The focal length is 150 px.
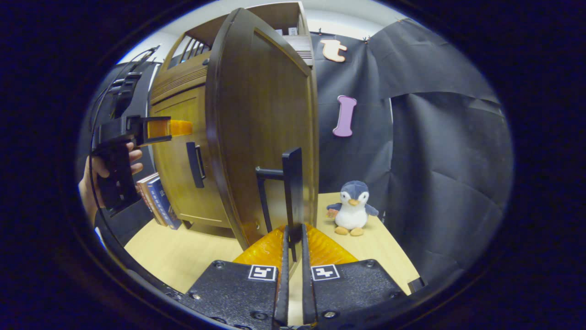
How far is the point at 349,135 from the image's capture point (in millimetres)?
1035

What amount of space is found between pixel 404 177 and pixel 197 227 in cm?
127.0

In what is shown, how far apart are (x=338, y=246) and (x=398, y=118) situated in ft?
3.56

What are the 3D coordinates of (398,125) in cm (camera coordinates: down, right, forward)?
(-34.0, 73.4, 80.5)

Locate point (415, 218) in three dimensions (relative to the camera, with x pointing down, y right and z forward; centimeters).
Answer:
(35.1, 75.1, 63.3)

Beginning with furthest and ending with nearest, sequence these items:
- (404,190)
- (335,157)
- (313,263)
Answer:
1. (335,157)
2. (404,190)
3. (313,263)

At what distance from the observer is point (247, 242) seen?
13.4 cm

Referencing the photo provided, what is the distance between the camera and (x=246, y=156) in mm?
133

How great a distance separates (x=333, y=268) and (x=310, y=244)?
0.04 meters

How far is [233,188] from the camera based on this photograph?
11.9 cm

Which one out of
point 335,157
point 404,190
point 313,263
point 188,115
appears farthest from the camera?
point 335,157

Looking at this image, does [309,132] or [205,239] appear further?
[205,239]

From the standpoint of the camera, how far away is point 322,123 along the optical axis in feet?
3.37

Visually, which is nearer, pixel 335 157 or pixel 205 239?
pixel 205 239

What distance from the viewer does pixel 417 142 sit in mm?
637

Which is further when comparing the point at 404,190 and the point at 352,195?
the point at 404,190

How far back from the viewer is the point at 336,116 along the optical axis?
1.00 metres

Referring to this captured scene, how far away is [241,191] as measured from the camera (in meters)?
0.13

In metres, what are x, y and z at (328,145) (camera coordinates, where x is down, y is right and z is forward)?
(-0.200, 0.262, 1.072)

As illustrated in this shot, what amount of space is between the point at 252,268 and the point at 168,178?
1.794ft

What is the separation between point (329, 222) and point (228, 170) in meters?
0.58

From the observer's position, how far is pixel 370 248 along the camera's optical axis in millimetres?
398

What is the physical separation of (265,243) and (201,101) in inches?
16.20
